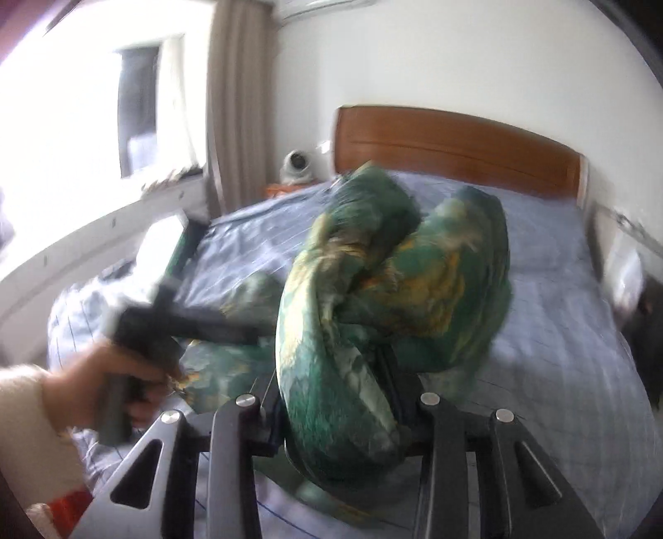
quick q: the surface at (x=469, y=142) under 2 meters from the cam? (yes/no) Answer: Yes.
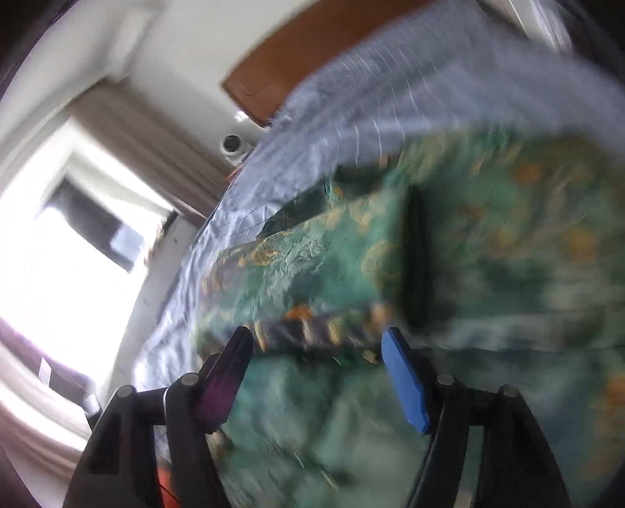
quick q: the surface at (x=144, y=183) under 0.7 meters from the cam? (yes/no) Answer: No.
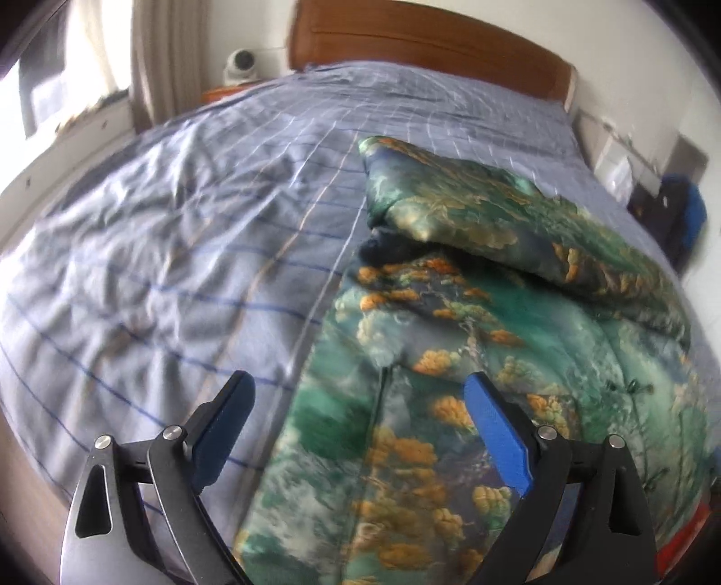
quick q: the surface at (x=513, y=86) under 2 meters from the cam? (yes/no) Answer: Yes.
